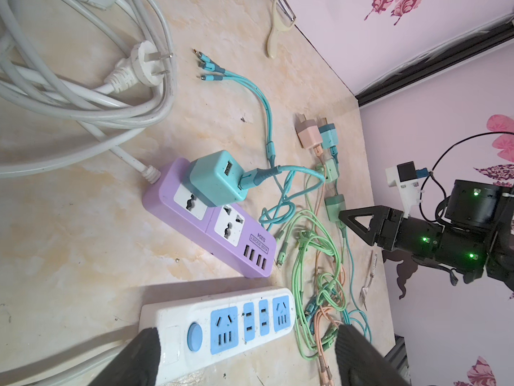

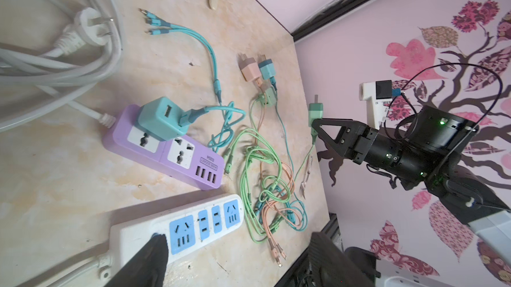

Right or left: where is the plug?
left
